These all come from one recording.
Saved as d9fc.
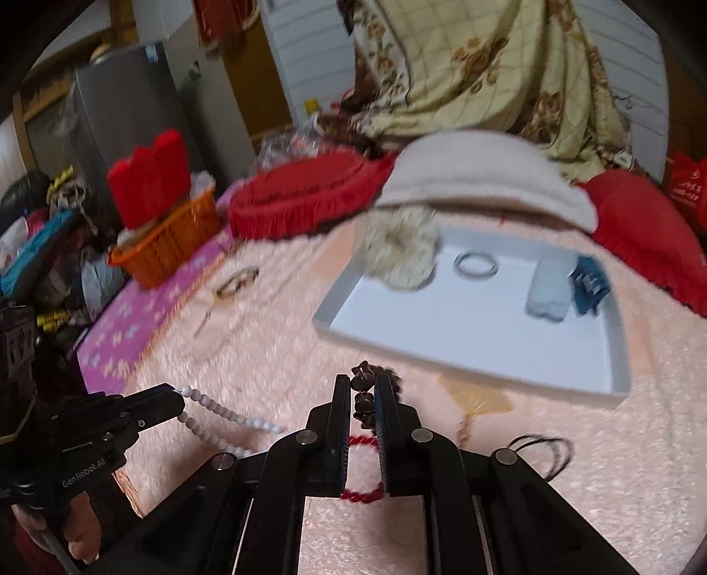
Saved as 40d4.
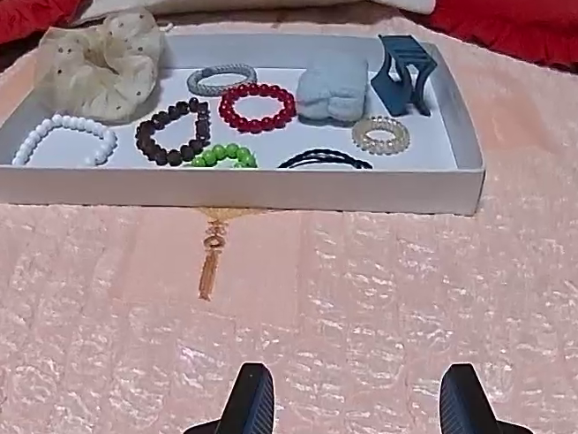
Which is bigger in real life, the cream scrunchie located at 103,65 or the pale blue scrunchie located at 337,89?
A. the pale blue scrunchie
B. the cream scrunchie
B

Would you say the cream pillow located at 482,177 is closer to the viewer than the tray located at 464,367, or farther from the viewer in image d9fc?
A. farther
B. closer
A

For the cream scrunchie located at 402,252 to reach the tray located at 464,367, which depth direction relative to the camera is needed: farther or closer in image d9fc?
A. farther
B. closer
B

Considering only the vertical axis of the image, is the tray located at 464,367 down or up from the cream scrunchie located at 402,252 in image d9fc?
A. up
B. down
B

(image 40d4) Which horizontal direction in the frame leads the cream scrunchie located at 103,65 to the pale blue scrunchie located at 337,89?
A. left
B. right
B

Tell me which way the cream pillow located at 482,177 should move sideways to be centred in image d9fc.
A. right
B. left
B

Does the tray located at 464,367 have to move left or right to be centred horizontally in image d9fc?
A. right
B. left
B

